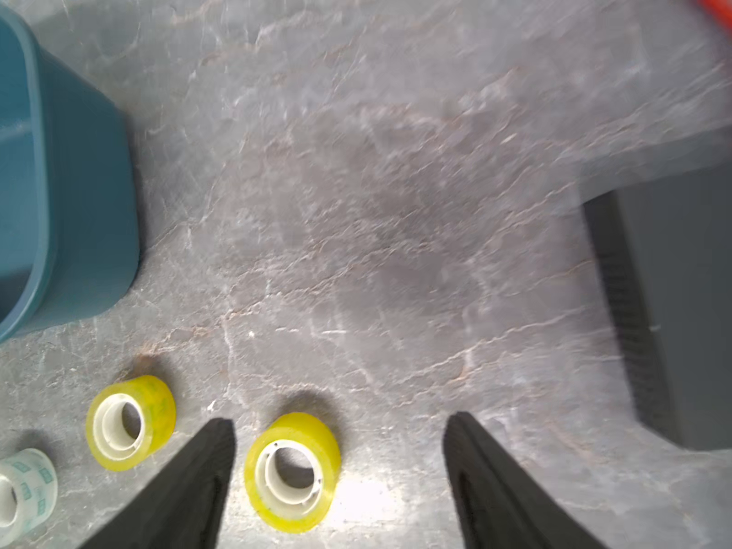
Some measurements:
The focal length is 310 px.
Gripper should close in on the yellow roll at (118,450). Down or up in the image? down
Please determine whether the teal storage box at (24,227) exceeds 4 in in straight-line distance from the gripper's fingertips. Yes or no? yes
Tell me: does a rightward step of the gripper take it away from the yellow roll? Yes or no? yes
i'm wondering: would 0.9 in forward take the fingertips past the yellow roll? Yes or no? no
